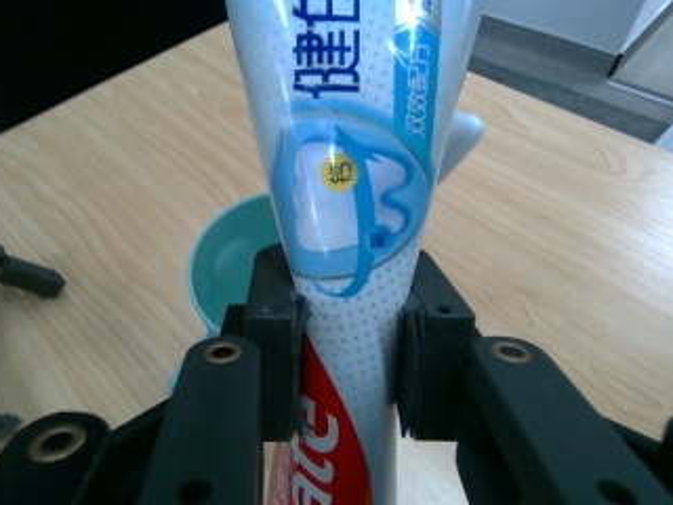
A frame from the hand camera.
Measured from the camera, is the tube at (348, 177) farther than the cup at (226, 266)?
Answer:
no
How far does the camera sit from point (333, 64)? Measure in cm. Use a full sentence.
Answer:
The depth of point (333, 64) is 6.6 centimetres.
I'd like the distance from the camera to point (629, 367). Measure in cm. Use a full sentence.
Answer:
Relative to the camera, point (629, 367) sits at a depth of 28.0 centimetres.
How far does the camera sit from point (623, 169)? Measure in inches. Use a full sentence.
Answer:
Point (623, 169) has a depth from the camera of 15.0 inches.
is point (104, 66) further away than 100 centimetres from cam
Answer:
no
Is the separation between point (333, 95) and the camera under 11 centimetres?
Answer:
yes
